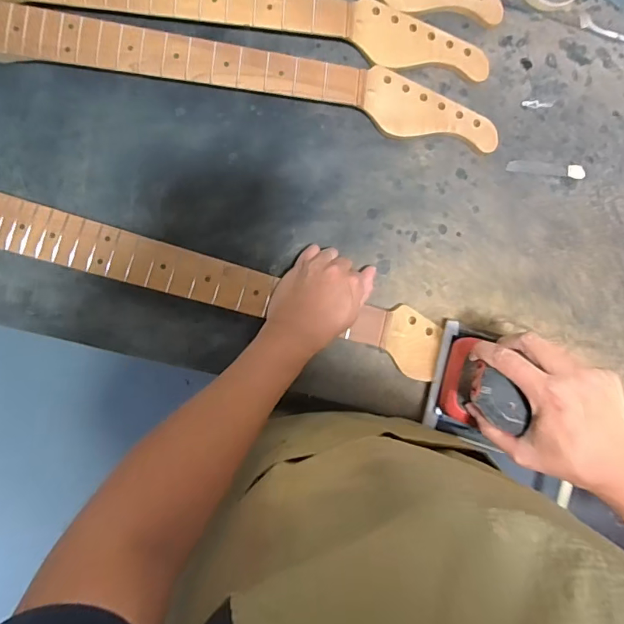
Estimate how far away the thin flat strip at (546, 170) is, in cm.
57.1
